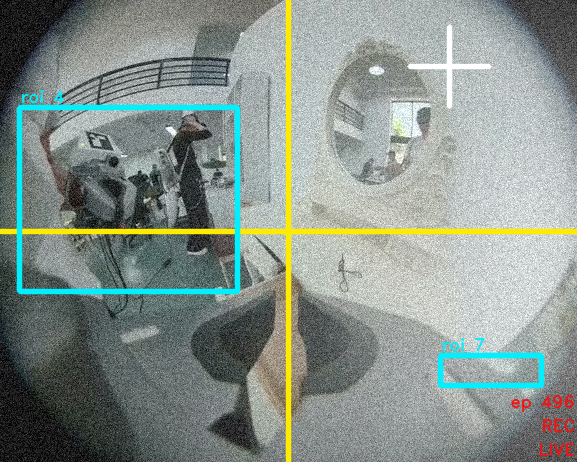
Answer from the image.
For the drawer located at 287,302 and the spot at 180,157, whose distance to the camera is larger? The spot at 180,157, I'd say.
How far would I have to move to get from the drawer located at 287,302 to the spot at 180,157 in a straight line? My estimate is 169.0 cm.
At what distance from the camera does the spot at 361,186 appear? It's roughly 55.6 cm from the lens.
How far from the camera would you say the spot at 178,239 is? 189.5 cm from the camera.
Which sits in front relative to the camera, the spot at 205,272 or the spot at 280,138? Pretty sure it's the spot at 280,138.
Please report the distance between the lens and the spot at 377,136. It's 46.1 cm away.
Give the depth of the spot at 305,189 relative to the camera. Depth: 85.9 cm.
